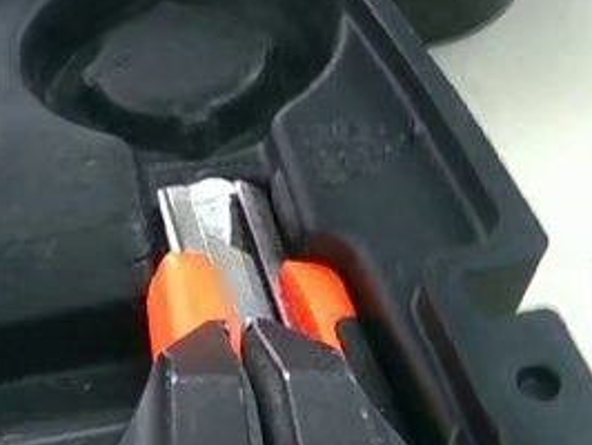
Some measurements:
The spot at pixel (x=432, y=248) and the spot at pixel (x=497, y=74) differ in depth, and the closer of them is the spot at pixel (x=432, y=248).
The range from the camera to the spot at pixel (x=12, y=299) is 0.124 m.
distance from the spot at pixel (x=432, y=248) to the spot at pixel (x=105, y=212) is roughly 0.049 m
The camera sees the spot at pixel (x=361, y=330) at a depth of 0.124 m.
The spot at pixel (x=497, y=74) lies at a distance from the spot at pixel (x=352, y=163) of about 0.058 m.
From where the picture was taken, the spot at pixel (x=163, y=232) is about 0.135 m away.
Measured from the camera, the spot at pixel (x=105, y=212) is 0.133 m away.
